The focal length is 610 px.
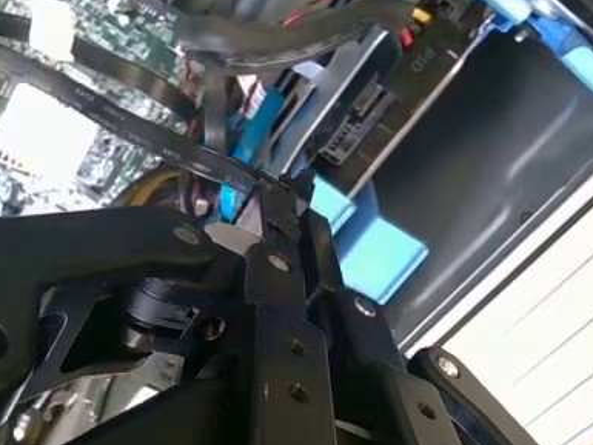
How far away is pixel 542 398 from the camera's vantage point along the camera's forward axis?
445 mm

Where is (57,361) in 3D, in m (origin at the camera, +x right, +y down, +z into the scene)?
(-0.037, 0.021, 0.091)

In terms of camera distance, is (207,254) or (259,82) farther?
(259,82)

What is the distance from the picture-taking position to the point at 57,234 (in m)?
0.090

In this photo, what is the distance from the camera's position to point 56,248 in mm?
87

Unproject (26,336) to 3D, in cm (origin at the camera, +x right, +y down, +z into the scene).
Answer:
(-3.2, 1.4, 7.0)

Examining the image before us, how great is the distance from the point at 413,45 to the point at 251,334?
10.2cm

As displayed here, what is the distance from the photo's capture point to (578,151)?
188mm

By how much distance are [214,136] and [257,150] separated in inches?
1.03

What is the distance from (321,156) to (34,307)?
12.1cm

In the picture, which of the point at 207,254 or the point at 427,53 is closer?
the point at 207,254

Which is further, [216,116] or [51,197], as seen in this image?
[51,197]

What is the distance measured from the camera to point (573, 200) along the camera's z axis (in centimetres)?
17.7

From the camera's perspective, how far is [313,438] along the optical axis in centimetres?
7.5

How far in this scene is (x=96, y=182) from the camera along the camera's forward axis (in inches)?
12.92

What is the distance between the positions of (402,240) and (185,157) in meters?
0.079

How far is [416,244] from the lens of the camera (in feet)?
0.637
